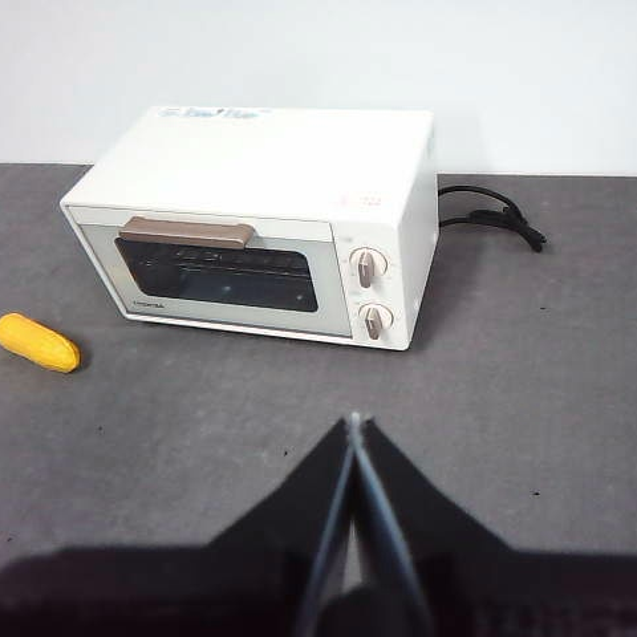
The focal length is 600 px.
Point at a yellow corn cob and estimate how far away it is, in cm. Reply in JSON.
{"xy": [20, 335], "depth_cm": 71.8}
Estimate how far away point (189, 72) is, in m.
0.90
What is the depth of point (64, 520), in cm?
58.4
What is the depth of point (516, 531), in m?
0.53
